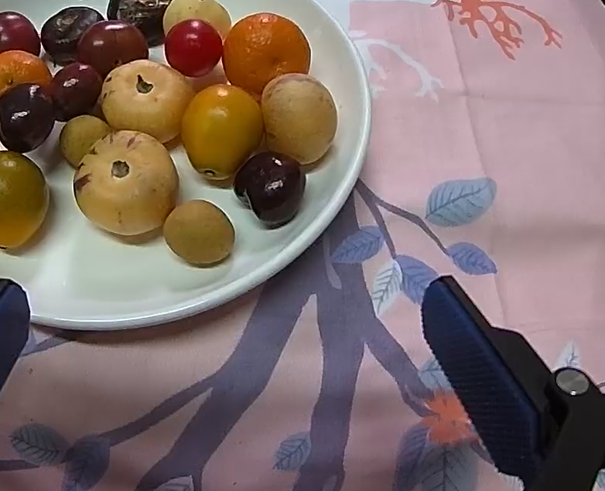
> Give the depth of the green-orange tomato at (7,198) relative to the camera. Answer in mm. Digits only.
169
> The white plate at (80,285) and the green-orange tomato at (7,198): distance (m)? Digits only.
0.049
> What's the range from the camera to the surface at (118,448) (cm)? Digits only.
16.7
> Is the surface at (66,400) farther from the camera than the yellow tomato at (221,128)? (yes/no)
no
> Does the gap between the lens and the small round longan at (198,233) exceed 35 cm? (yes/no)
no
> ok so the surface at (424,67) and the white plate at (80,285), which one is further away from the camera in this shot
surface at (424,67)
